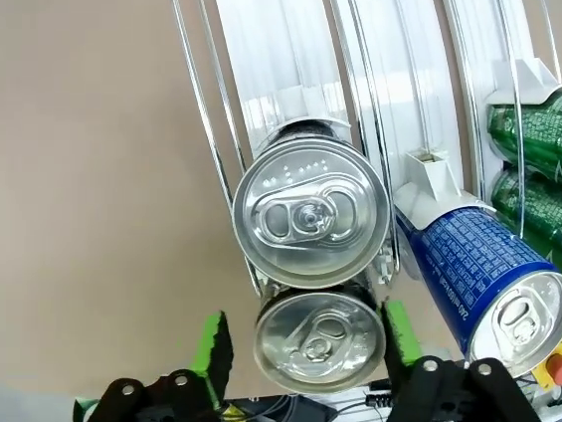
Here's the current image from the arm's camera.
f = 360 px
Of pixel 518,316 and pixel 416,130, which sits deeper in the scene? pixel 416,130
Of pixel 407,206 and pixel 223,169, which sits deeper in the scene? pixel 223,169
Of pixel 297,7 and pixel 318,241, which sits deeper in the scene? pixel 297,7
